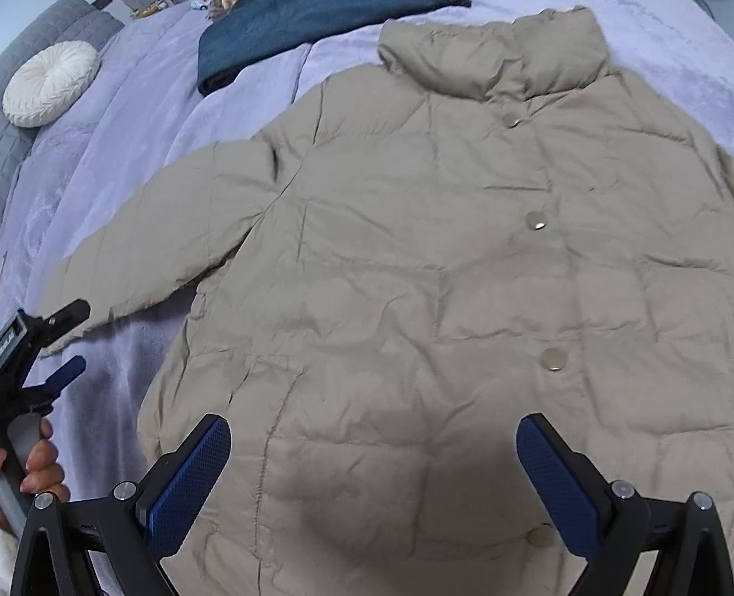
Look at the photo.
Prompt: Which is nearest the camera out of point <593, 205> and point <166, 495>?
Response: Point <166, 495> is closer.

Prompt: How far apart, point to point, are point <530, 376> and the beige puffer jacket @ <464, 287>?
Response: Around 2.9 inches, point to point.

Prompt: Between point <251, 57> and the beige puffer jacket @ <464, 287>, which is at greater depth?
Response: Looks like point <251, 57>.

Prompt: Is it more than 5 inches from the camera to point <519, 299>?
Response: Yes.

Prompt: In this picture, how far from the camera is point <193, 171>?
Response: 12.4 inches or so.

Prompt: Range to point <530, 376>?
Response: Roughly 7.2 inches from the viewpoint.

